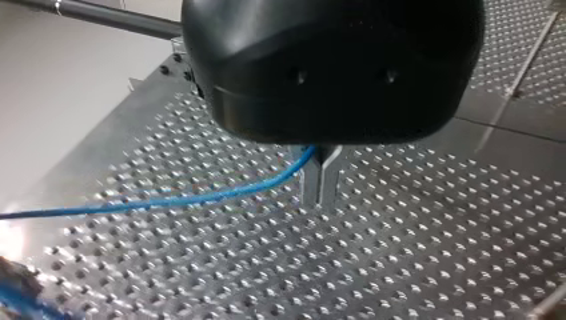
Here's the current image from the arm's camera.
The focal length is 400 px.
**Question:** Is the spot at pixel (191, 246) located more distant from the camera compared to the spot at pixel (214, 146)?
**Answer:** No.

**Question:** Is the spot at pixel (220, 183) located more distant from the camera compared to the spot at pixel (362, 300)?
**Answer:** Yes.

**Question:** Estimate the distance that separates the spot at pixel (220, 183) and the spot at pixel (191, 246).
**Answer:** 7 centimeters.

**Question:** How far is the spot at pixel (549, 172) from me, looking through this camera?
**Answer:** 40 centimeters.

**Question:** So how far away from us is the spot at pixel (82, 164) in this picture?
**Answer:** 37 centimeters.

